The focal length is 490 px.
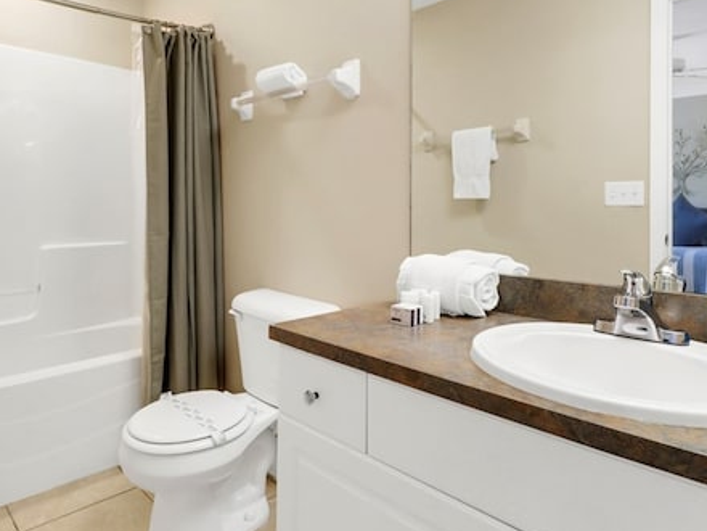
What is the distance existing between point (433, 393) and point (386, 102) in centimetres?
103

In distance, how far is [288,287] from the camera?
1.98 meters

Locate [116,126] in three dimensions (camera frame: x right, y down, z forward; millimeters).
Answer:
(-1367, -800, 2644)

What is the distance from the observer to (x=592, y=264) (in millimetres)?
1224

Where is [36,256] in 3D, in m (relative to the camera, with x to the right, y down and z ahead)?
(-1.65, -0.05, 2.38)

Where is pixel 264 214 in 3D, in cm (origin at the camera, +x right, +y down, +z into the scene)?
(-39, -22, 206)

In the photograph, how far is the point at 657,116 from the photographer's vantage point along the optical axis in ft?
3.61

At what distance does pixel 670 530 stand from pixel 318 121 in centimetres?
153

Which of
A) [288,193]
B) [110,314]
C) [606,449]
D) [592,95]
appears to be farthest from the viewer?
[110,314]

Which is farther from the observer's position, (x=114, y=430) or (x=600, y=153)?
(x=114, y=430)

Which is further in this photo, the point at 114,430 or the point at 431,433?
the point at 114,430

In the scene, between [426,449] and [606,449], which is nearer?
[606,449]

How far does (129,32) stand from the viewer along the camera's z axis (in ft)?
8.65

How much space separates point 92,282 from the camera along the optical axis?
2575 mm

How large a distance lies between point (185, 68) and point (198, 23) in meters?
0.42

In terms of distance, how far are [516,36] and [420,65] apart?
28cm

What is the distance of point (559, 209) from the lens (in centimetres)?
126

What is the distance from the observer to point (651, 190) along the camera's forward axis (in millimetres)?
1124

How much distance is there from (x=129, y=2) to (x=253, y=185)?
156cm

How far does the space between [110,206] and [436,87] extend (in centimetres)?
205

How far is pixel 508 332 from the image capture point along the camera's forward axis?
3.51ft

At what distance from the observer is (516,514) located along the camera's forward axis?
77 centimetres

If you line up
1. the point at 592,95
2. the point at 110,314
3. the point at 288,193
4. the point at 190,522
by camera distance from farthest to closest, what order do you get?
the point at 110,314
the point at 288,193
the point at 190,522
the point at 592,95
